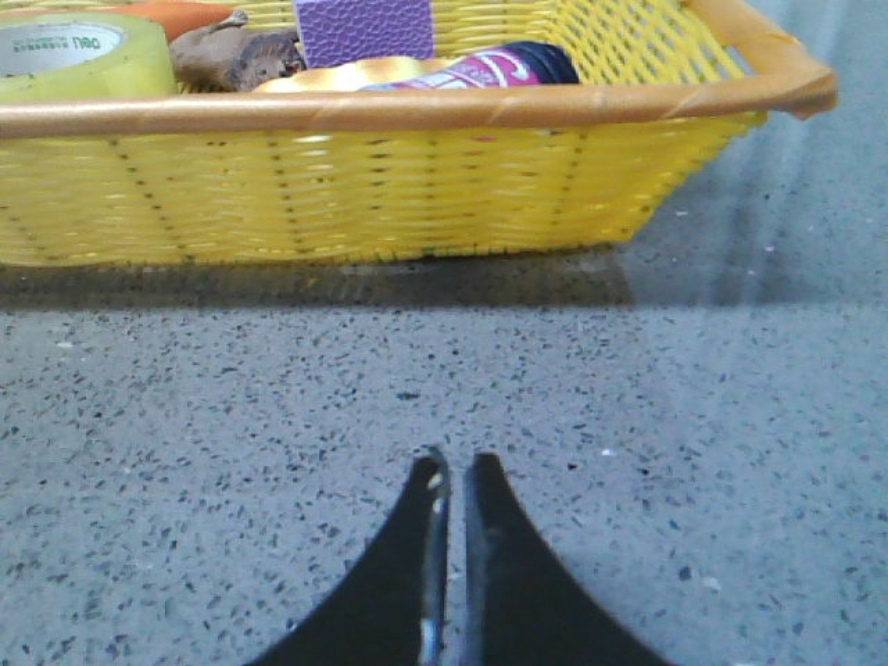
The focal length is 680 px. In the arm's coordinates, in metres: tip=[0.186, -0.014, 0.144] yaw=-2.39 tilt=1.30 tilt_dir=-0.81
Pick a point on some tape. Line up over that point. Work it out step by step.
Tape: pixel (57, 56)
Going straight down, the gripper lands at: (463, 617)
Offset right in the image ~ -0.170 m
Offset up in the image ~ 0.246 m
Image right, in the arm's axes = (cos(yaw), sin(yaw)) = (cos(-2.39), sin(-2.39)) = (-0.731, -0.683)
Image up, in the arm's axes = (-sin(yaw), cos(yaw)) = (0.683, -0.731)
Move = offset right * image right + offset up * image up = -0.170 * (-0.731, -0.683) + 0.246 * (0.683, -0.731) = (0.292, -0.064) m
Target = tip + move = (0.186, -0.014) + (0.292, -0.064) = (0.478, -0.078) m
Distance to move = sqrt(0.292**2 + (-0.064)**2) = 0.299 m
Lined up to begin with (within 0.02 m)? 0.299 >= 0.02, so no
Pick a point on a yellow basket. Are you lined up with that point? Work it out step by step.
Yellow basket: pixel (405, 174)
Going straight down, the gripper lands at: (463, 617)
Offset right in the image ~ -0.009 m
Offset up in the image ~ 0.096 m
Image right, in the arm's axes = (cos(yaw), sin(yaw)) = (cos(-2.39), sin(-2.39)) = (-0.731, -0.683)
Image up, in the arm's axes = (-sin(yaw), cos(yaw)) = (0.683, -0.731)
Move = offset right * image right + offset up * image up = -0.009 * (-0.731, -0.683) + 0.096 * (0.683, -0.731) = (0.072, -0.064) m
Target = tip + move = (0.186, -0.014) + (0.072, -0.064) = (0.258, -0.078) m
Distance to move = sqrt(0.072**2 + (-0.064)**2) = 0.096 m
Lined up (within 0.02 m)? 0.096 >= 0.02, so no
